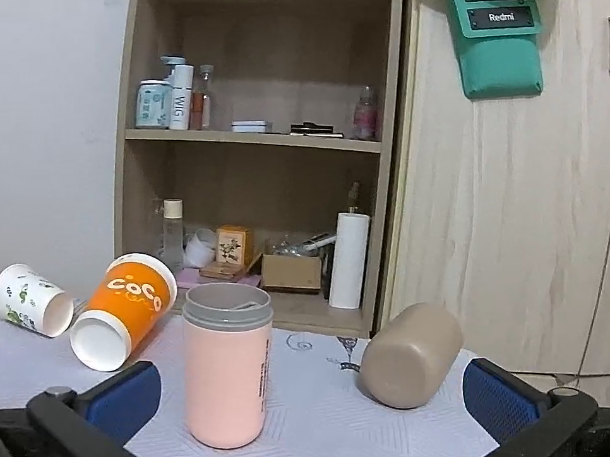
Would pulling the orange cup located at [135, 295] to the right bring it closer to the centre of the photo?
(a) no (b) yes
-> (b)
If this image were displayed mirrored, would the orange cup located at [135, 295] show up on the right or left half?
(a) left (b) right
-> (b)
